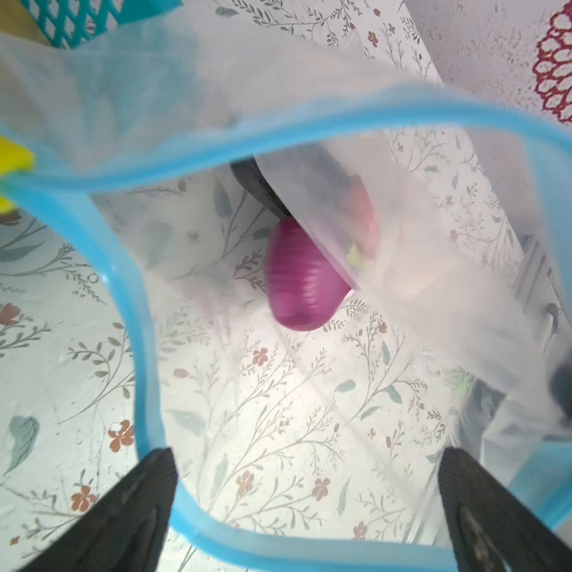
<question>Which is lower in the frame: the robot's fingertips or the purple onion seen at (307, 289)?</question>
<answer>the robot's fingertips</answer>
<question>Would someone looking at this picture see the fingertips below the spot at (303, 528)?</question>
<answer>no</answer>
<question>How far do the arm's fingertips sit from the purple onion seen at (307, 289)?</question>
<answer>12.8 centimetres</answer>
